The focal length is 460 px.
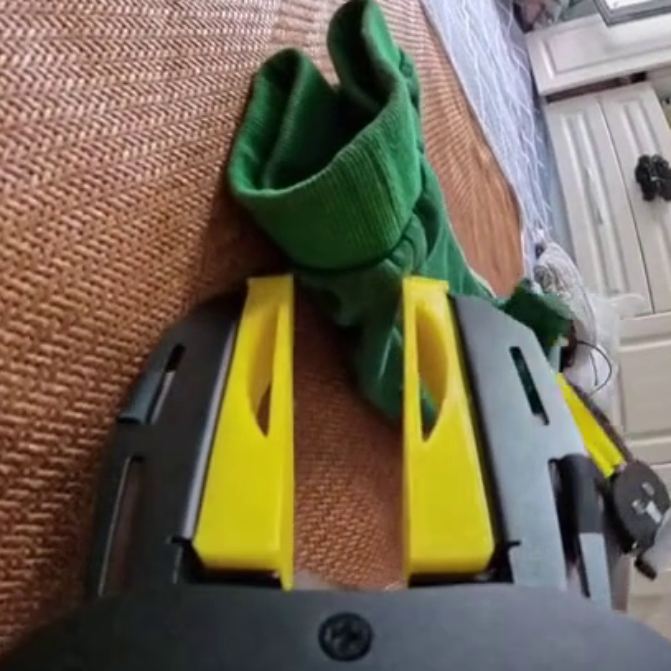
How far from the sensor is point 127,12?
21.4cm

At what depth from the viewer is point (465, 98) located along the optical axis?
3.844 feet

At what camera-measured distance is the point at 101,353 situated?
198 millimetres

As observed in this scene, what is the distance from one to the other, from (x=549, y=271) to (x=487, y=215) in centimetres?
92.3

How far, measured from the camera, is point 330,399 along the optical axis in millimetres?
341

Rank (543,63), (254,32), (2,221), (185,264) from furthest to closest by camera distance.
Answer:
(543,63), (254,32), (185,264), (2,221)

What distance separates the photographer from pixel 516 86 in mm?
2474

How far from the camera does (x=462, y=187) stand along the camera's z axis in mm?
960

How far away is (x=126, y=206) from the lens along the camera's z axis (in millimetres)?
215

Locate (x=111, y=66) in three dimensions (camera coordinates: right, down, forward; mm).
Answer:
(-123, -141, 207)

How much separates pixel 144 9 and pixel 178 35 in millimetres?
31

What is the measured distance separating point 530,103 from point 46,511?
11.112ft

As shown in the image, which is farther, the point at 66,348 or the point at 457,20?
the point at 457,20

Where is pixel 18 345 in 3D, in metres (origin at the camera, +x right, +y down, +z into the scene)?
(-0.127, 0.007, 0.163)

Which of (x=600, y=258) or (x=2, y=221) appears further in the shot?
(x=600, y=258)

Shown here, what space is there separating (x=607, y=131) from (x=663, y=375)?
167.9 cm

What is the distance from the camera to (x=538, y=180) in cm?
257.1

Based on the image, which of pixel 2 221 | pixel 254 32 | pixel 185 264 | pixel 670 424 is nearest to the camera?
pixel 2 221

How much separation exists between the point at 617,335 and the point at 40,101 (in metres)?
2.84

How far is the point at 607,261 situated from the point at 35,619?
3030mm

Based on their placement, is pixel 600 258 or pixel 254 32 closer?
pixel 254 32

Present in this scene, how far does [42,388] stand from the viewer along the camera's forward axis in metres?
0.17

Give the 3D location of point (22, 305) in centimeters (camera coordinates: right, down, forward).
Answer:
(-12.8, -0.9, 16.5)
